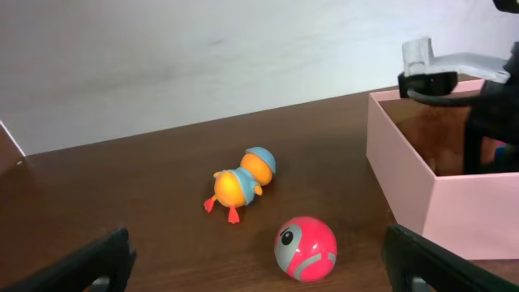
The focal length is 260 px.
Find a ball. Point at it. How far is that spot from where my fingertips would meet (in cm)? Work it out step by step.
Where the fingertips would meet: pixel (258, 239), depth ≈ 9.5 cm
Ball: pixel (305, 246), depth ≈ 22.5 cm
Ahead = object depth - fingertip depth = 22.5 - 9.5 = 13.0 cm
Right of the fingertips ≈ 3.9 cm
Down from the fingertips ≈ 5.1 cm
Total distance = √(ahead² + right² + down²) = √(13.0² + 3.9² + 5.1²) = 14.5 cm
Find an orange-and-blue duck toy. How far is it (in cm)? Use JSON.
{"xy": [238, 182], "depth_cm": 33.6}
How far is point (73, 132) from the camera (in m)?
0.621
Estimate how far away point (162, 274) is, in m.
0.287
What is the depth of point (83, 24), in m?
0.515
